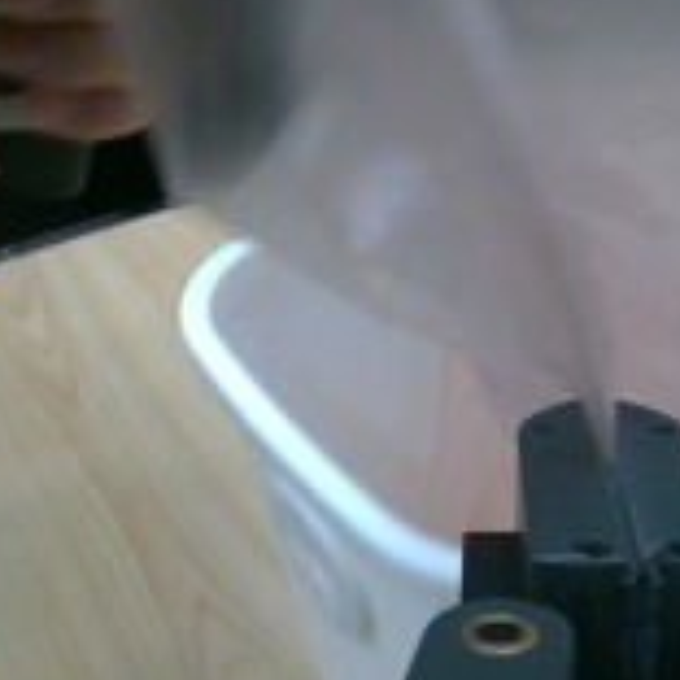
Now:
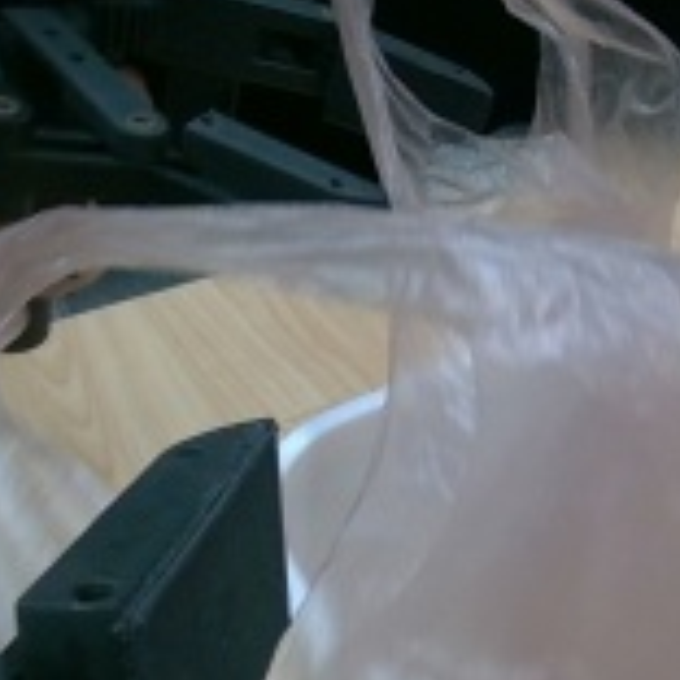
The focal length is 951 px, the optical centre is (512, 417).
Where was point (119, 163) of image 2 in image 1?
moved
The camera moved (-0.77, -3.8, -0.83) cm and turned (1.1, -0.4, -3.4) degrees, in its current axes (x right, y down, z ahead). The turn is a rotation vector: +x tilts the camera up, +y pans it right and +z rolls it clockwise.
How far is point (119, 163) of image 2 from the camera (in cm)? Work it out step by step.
Same point in image 1: it moved, so can't triangulate
Estimated depth ≈ 18.5 cm
